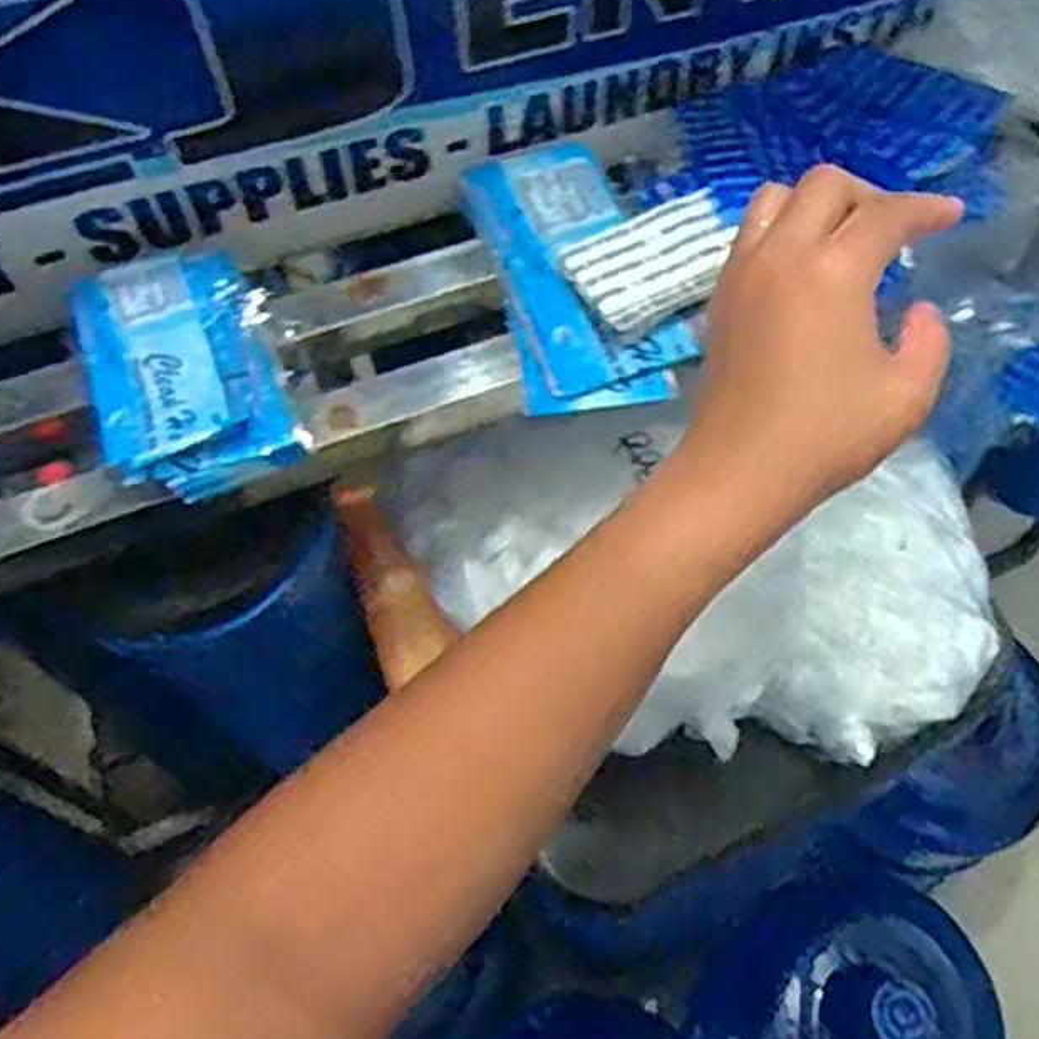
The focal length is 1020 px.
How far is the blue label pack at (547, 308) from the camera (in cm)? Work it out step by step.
Opposite edges: (544, 147), (625, 405)
Physical size ≈ 12.1 cm
Size in pixels = √((625 − 544)² + (405 − 147)²) = 270 px
Distance = focal length × physical size / size in pixels = 1020 × 12.1 / 270 = 45.7 cm
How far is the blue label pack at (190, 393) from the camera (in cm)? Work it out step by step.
Opposite edges: (142, 263), (216, 496)
Physical size ≈ 9.7 cm
Size in pixels = √((216 − 142)² + (496 − 263)²) = 244 px
Distance = focal length × physical size / size in pixels = 1020 × 9.7 / 244 = 40.5 cm
